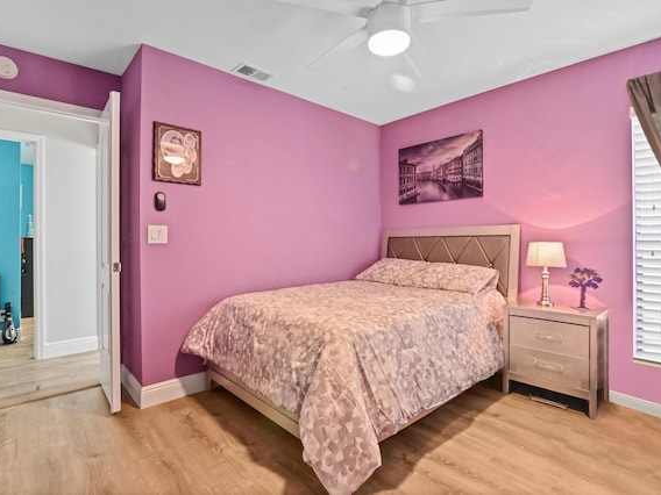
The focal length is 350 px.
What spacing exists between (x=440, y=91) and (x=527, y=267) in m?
1.75

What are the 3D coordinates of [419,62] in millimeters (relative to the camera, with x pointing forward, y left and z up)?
(2684, -680, 1418)

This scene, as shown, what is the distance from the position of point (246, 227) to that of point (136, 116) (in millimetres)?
1125

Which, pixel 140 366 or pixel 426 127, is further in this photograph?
pixel 426 127

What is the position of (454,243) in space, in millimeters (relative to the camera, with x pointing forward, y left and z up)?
(3393, -1195, 39)

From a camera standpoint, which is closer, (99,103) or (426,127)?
(99,103)

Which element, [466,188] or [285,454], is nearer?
[285,454]

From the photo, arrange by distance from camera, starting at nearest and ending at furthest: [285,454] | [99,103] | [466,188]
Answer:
[285,454], [99,103], [466,188]

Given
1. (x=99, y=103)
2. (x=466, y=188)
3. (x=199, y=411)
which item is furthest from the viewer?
(x=466, y=188)

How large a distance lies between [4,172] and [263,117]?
335cm

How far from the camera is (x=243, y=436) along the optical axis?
206cm

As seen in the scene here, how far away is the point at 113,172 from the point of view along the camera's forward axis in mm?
2281

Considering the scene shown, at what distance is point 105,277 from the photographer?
249 centimetres

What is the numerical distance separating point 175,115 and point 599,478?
3343 millimetres

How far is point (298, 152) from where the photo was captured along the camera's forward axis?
3381 millimetres

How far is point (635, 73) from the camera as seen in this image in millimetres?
2428

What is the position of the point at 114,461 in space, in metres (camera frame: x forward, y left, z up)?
(1.82, 1.12, -1.12)

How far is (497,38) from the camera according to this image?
2.38m

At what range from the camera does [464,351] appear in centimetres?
230

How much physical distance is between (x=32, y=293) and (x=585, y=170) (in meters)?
6.90

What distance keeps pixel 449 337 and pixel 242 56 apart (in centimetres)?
247

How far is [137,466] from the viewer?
1.78 meters

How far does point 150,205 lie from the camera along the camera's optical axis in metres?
2.47
